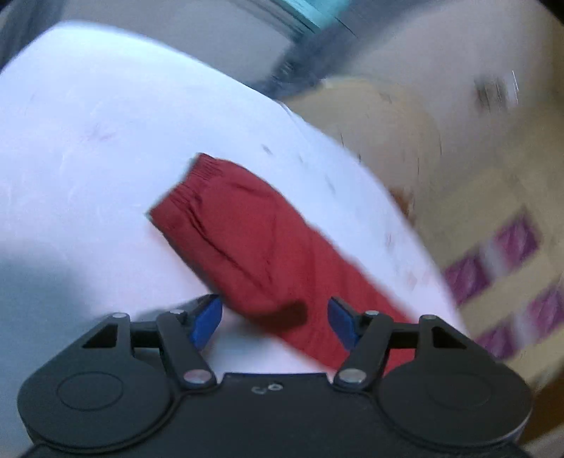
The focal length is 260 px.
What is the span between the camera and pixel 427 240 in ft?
7.55

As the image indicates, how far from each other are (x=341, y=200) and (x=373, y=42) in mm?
795

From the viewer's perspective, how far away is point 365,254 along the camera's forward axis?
345 mm

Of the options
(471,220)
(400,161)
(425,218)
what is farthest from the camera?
(425,218)

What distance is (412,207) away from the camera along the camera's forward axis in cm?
177.4

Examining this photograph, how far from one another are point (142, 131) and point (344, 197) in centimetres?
31.6

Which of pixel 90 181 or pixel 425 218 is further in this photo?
pixel 425 218

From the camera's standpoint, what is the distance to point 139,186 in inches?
6.42

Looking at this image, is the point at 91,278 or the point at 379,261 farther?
the point at 379,261

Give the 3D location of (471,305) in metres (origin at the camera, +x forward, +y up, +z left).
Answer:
(1.893, -0.615, -1.812)

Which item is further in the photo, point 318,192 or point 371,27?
point 371,27

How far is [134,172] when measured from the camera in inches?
6.51

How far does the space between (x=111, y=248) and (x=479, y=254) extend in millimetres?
2654

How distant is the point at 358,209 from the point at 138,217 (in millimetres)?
357

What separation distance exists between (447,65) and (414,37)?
0.994 feet

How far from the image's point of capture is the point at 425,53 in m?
0.79

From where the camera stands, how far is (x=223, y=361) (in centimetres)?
13.9

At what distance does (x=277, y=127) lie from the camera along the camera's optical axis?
15.43 inches

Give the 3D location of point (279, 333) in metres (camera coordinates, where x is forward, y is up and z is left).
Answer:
(0.169, -0.063, -0.001)

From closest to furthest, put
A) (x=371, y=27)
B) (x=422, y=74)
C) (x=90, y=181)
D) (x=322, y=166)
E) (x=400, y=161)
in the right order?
1. (x=90, y=181)
2. (x=322, y=166)
3. (x=371, y=27)
4. (x=422, y=74)
5. (x=400, y=161)

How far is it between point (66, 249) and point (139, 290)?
4.9 centimetres

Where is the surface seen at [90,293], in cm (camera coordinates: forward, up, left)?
(10.9, -2.8, 9.7)

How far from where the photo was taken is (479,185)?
191.8 cm
